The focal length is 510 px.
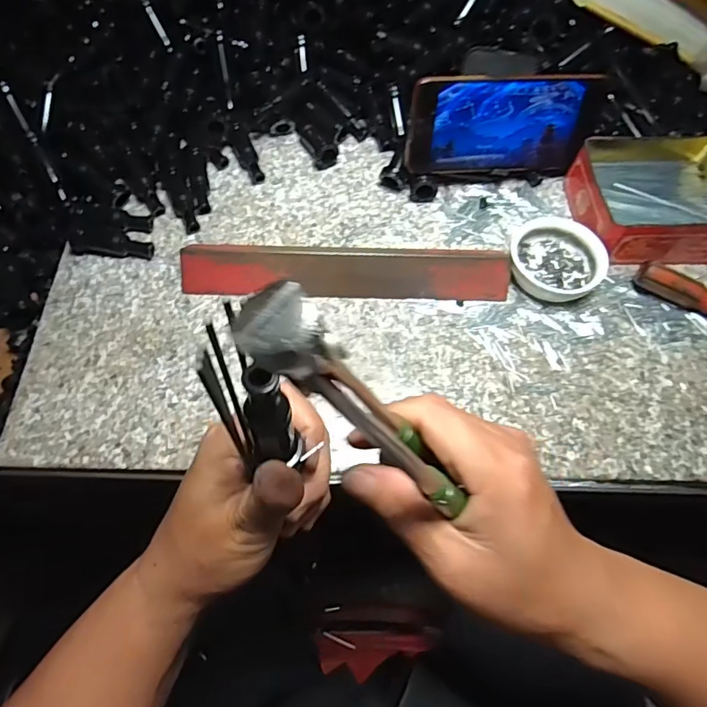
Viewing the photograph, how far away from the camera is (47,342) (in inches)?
15.22

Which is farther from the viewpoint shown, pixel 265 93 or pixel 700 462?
pixel 265 93

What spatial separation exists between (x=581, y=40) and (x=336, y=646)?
666mm

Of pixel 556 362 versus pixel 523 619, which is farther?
pixel 556 362

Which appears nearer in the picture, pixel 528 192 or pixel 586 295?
pixel 586 295

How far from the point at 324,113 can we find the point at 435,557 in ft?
1.367

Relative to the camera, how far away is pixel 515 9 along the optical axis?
1.553 feet

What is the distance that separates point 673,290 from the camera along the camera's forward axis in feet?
1.359

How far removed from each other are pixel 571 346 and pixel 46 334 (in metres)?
0.406

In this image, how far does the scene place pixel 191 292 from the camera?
16.10 inches

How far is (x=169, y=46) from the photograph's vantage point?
18.60 inches

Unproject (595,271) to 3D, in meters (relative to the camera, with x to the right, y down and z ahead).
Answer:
(0.191, -0.066, 0.413)

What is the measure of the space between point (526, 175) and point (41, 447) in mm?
460

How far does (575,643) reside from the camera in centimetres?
22.3

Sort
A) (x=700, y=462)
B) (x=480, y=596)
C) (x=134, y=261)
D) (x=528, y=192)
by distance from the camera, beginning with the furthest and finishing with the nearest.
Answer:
(x=528, y=192) → (x=134, y=261) → (x=700, y=462) → (x=480, y=596)

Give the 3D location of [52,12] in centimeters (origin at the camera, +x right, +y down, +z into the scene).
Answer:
(-32.0, -36.3, 51.1)

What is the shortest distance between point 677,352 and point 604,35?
292 millimetres

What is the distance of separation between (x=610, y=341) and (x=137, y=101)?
468 mm

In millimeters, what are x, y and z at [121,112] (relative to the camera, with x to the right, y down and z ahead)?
(-220, -229, 463)

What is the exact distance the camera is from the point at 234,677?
0.428 meters

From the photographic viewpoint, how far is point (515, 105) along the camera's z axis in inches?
16.66

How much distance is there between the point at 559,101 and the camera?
0.428 meters

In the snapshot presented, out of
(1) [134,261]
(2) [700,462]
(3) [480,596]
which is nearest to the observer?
(3) [480,596]
